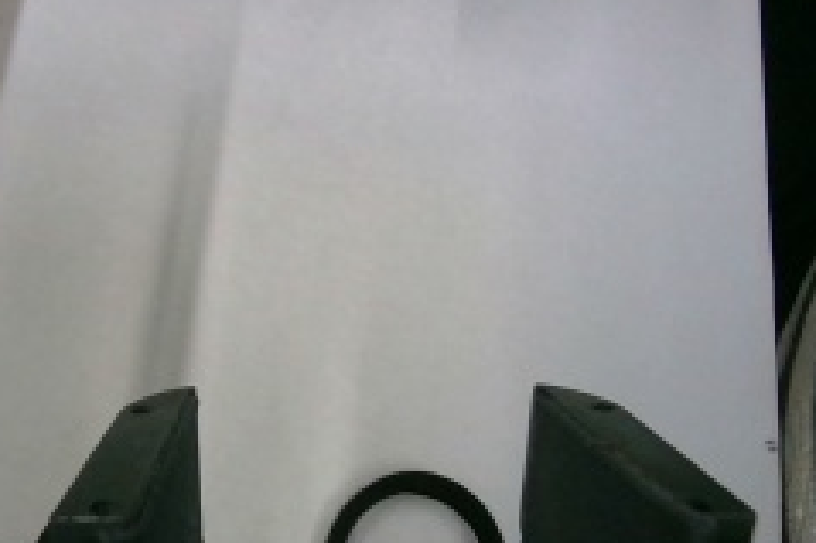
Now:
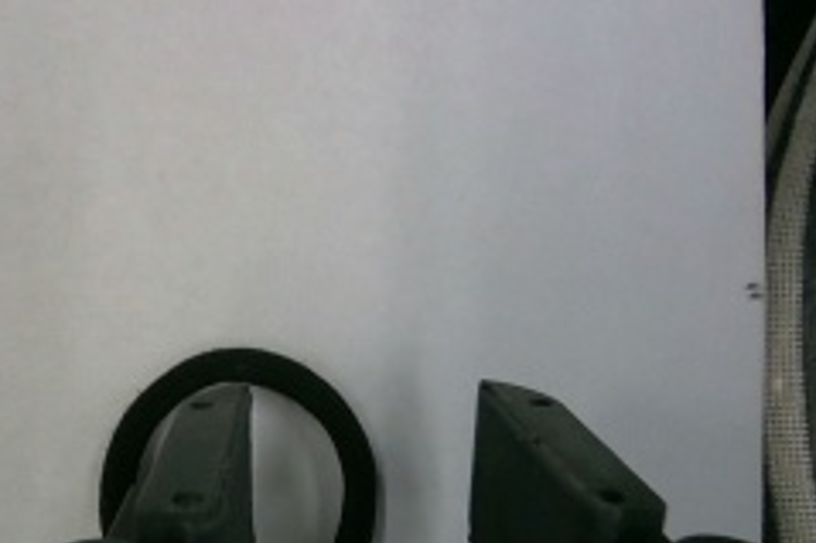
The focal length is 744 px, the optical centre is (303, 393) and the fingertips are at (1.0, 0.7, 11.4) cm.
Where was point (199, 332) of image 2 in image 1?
[386, 460]
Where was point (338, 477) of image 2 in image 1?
out of view
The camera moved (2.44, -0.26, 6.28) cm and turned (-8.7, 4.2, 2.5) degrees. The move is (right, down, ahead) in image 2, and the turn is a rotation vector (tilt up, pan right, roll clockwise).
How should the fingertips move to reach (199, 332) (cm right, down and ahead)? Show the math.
Same point in image 1: (386, 460)
Lens distortion: small
Without the rotation = (386, 460) rotated by (8.7, -4.2, -2.5) degrees = (331, 344)
Disparity in x = 331 − 199 = 132 px
Pixels from centre = 331 − 303 = 28 px
Depth = (focal length × move right − pixels from centre × move ahead) / disparity = (744 × 2.44 − 28 × 6.28) / 132 = (1815.36 − 175.84) / 132 = 1639.52 / 132 = 12.4 cm
Right of the camera = (x − centre x) × depth / focal length = (199 − 303) × 12.4 / 744 = -1.7 cm
Down from the camera = (y − centre y) × depth / focal length = (332 − 393) × 12.4 / 744 = -1.0 cm
Offset = (right, down, depth) − fingertips = (-1.7, -1.0, 12.4) − (1.0, 0.7, 11.4) = (-2.7, -1.7, 1.0) cm
Between the fingers? no
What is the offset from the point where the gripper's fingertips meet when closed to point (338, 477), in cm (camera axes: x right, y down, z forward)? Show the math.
Same point in image 1: out of view, so can't triangulate
Depth by eye ≈ 12.1 cm
Right of the camera = (x − centre x) × depth / focal length = (338 − 303) × 12.1 / 744 = 0.6 cm
Down from the camera = (y − centre y) × depth / focal length = (477 − 393) × 12.1 / 744 = 1.4 cm
Offset = (right, down, depth) − fingertips = (0.6, 1.4, 12.1) − (1.0, 0.7, 11.4) = (-0.4, 0.7, 0.7) cm
Between the fingers? maybe
